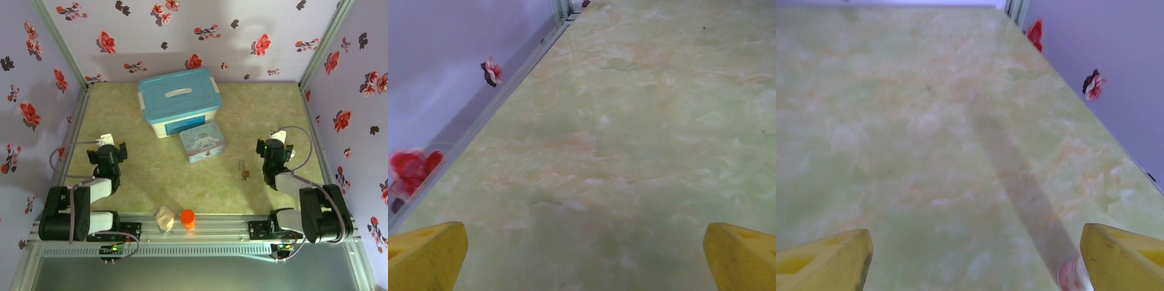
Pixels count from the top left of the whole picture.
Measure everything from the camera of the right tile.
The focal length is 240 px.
Q: Which way is the small white tube at pixel (1071, 275), left or right of the gripper jaws?
A: Right.
Q: How deep is the small white tube at pixel (1071, 275) relative to the fingertips, in the gripper's pointing direction? A rough figure will do.
A: 35 millimetres.
Q: Using the camera on my hand, how far up or down is the small white tube at pixel (1071, 275) from where I point? A rough figure will do.
A: 69 millimetres down.
